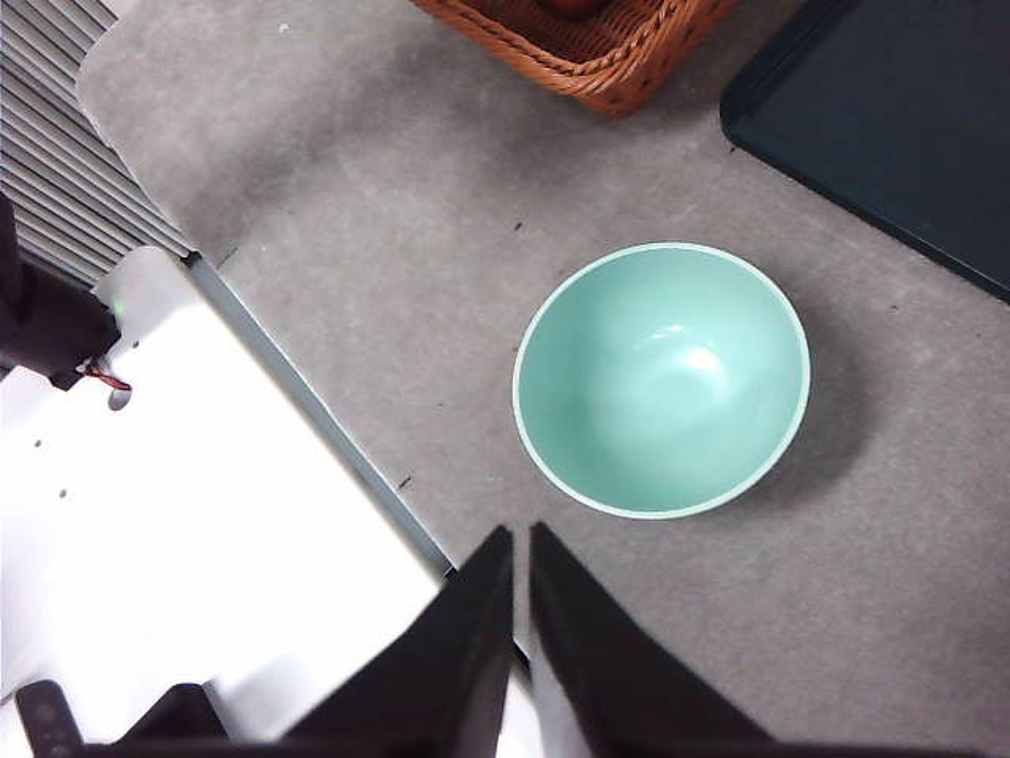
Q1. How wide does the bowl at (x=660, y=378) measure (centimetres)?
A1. 12.6 centimetres

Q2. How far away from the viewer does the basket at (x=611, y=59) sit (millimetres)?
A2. 345 millimetres

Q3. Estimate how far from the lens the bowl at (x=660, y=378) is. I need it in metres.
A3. 0.344 metres

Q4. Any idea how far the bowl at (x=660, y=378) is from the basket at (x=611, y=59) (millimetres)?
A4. 156 millimetres

